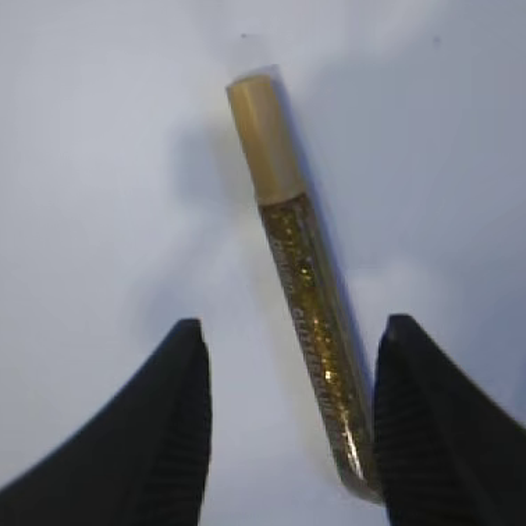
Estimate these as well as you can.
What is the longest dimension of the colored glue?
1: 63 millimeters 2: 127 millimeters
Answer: 2
